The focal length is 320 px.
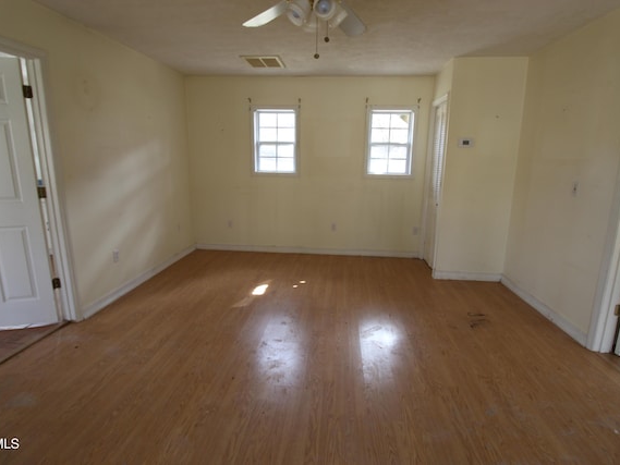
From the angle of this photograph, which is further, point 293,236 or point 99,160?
point 293,236

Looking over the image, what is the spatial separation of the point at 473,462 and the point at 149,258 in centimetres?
377

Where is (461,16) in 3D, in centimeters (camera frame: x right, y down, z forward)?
(119, -170, 255)

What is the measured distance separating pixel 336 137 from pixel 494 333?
3.20 meters

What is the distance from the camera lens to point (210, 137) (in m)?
4.90

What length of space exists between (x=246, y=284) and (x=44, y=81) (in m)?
2.57

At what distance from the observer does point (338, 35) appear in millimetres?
3008

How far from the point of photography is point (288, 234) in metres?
5.08

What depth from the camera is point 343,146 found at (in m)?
4.73

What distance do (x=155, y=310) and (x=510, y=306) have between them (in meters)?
3.55

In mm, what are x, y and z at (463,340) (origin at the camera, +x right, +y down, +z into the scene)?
(1270, 892, 2671)

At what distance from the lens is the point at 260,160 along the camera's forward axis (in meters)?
4.92

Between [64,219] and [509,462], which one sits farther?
[64,219]

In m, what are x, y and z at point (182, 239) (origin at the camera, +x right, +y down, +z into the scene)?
(-1.91, 0.10, 4.85)

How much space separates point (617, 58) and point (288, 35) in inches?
102

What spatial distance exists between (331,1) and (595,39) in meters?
2.24

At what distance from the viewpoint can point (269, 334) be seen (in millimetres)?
2713

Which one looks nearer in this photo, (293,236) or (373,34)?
(373,34)

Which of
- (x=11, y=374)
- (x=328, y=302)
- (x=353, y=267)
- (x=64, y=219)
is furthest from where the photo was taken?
(x=353, y=267)

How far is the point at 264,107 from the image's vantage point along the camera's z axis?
472 centimetres

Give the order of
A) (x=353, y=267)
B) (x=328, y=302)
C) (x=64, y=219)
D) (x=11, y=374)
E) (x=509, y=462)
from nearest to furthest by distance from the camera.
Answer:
(x=509, y=462), (x=11, y=374), (x=64, y=219), (x=328, y=302), (x=353, y=267)

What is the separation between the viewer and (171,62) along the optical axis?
4043 millimetres

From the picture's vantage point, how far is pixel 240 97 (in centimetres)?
473
